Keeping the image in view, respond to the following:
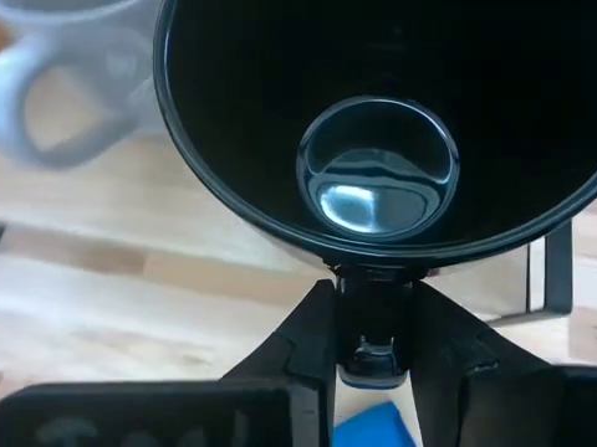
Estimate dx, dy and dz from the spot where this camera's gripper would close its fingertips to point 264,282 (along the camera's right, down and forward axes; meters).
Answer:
(-0.046, 0.032, 0.240)

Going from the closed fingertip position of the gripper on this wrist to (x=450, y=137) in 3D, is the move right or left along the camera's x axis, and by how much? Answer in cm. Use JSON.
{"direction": "right", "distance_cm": 4.2}

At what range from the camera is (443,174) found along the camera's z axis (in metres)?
0.153

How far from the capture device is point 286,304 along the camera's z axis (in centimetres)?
34.1

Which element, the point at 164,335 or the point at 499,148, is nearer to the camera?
the point at 499,148

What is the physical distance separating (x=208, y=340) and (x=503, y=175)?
275mm

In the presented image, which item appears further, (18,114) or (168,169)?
(168,169)

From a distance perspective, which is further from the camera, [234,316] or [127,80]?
[234,316]

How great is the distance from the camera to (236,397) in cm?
3.6

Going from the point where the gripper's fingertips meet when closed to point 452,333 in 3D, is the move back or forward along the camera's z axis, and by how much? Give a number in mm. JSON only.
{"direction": "back", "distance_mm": 37}

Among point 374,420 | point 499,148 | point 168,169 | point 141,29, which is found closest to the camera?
point 499,148

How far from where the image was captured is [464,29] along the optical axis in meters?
0.126

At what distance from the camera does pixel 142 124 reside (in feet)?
0.696

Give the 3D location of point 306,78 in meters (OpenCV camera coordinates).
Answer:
(0.003, -0.052, 0.144)

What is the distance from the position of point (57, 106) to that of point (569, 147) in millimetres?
255

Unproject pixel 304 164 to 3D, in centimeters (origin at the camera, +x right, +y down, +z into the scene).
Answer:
(0.2, -2.3, 15.6)

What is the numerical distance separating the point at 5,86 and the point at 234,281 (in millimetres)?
238

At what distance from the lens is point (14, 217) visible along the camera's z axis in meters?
0.217

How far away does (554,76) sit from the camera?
10.9cm

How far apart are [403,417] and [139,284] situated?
0.798 feet

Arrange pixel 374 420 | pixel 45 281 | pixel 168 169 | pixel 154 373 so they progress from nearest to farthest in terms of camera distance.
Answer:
pixel 168 169, pixel 374 420, pixel 154 373, pixel 45 281

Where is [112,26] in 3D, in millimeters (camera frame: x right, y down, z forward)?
(-66, -70, 147)

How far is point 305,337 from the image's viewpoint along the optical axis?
0.238 feet

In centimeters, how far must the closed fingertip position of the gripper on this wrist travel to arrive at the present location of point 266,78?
7.6

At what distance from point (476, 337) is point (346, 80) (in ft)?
0.362

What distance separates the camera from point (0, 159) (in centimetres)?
22.9

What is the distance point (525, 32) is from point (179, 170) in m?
0.170
